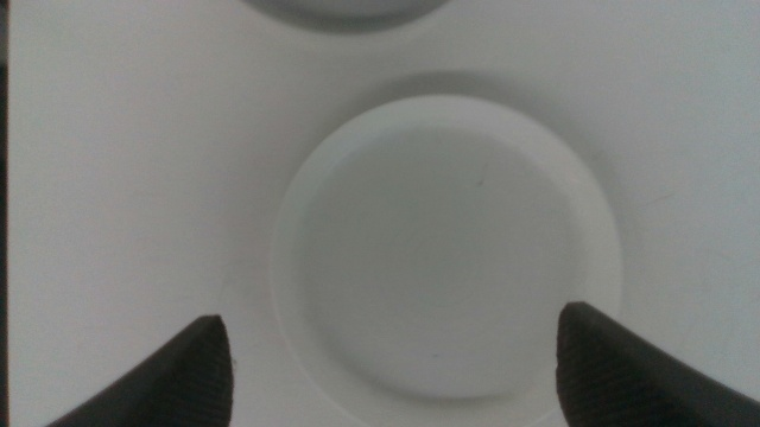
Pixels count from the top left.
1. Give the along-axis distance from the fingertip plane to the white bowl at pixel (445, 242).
Around 0.178 meters to go.
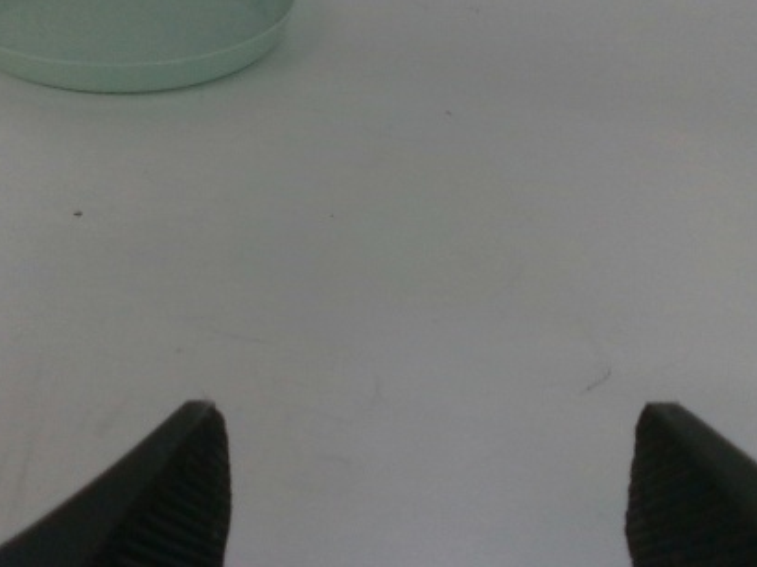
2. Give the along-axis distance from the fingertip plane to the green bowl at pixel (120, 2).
Around 0.399 meters to go.
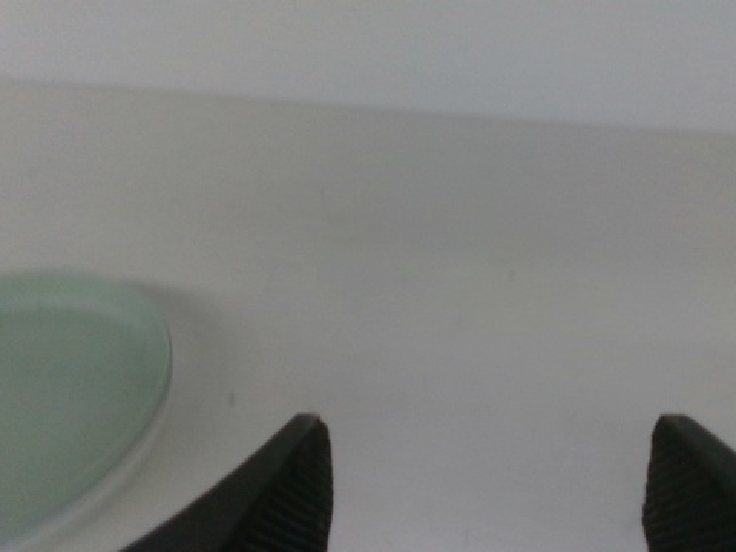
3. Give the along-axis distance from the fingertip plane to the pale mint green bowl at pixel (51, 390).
Around 0.221 meters to go.
